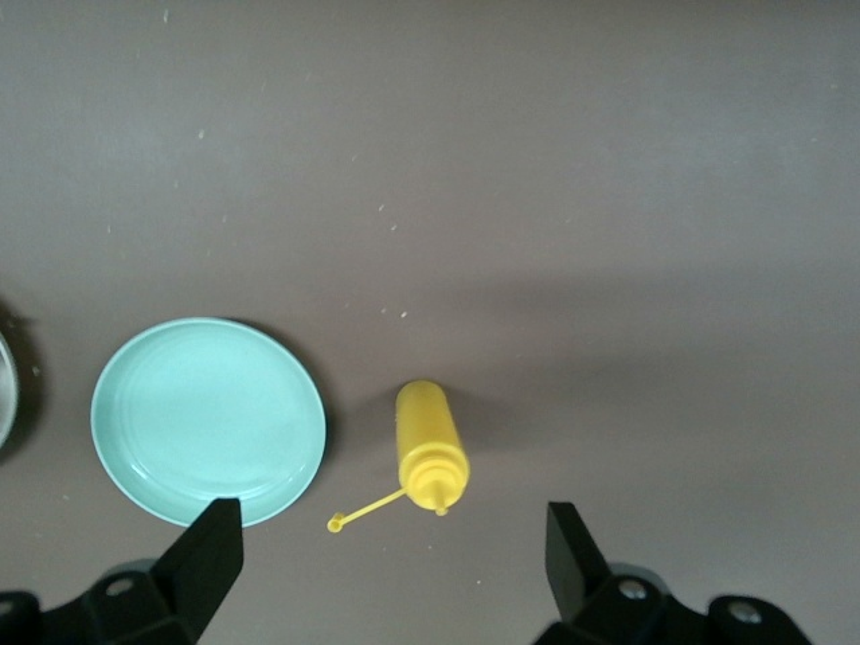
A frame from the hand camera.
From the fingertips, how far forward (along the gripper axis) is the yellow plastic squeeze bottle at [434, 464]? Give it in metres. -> 0.174
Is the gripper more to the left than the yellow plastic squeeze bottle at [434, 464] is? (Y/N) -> Y.
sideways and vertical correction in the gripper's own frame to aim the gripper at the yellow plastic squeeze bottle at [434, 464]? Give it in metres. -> right 0.013 and down 0.053
